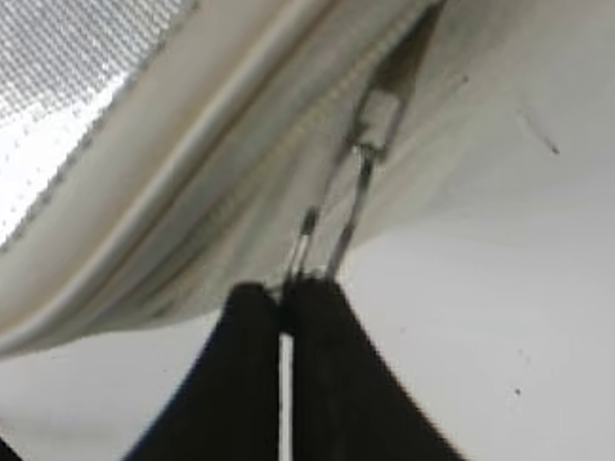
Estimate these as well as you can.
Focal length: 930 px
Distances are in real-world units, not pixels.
How far is pixel (x=604, y=266) to pixel (x=101, y=431)?
Close to 17.0 centimeters.

Depth estimate for pixel (x=240, y=444), please.
It's about 8.4 centimeters away.

What's the depth of pixel (x=532, y=217) in this frame?
That's 24.0 centimeters.

Determine whether pixel (x=477, y=329) or pixel (x=93, y=380) is closer to the camera.
Pixel (x=477, y=329) is closest.

Is pixel (x=604, y=266) in excess of 15 centimeters from the lens? (yes/no)
yes

Estimate depth: pixel (x=101, y=431).
The depth is 31.1 centimeters.

Are the camera and pixel (x=304, y=291) less than 6 centimeters apart? (yes/no)
no

